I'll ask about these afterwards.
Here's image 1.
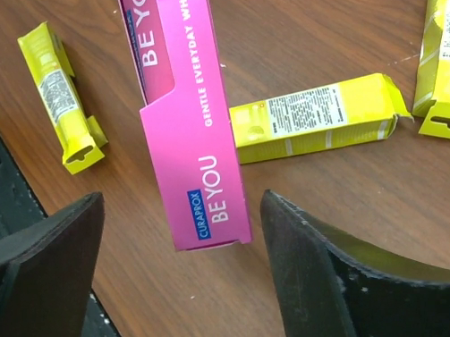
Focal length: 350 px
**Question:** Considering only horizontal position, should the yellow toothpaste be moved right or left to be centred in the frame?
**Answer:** Right

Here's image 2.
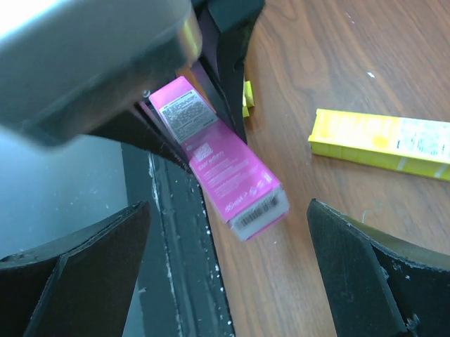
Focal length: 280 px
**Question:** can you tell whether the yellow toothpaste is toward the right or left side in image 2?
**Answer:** Right

